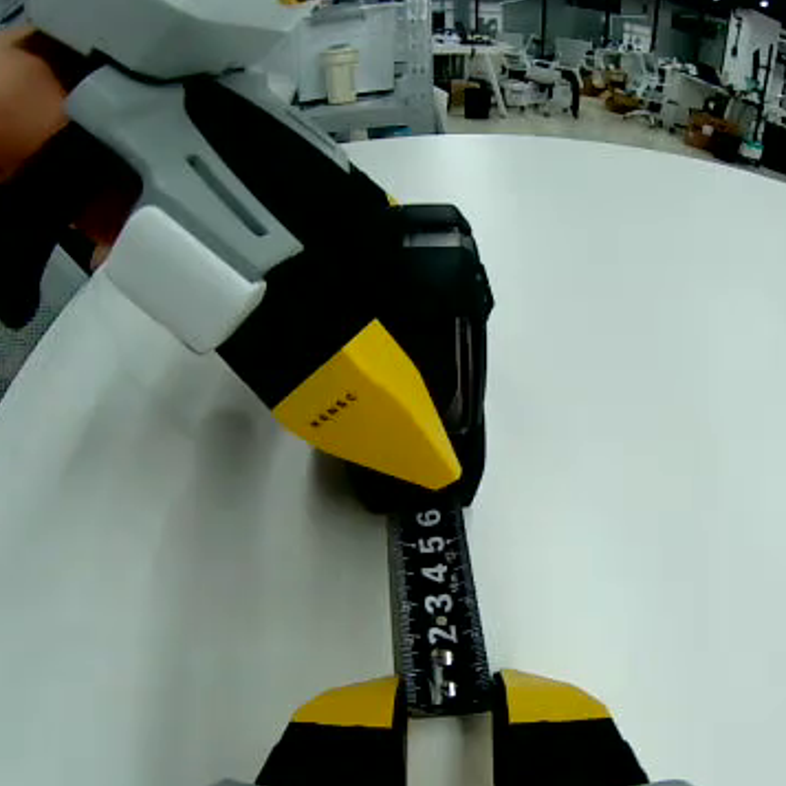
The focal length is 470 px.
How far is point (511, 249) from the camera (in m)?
0.280
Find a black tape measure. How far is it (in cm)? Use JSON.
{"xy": [439, 648], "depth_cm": 11.5}
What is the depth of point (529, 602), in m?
0.142
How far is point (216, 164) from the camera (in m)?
0.080
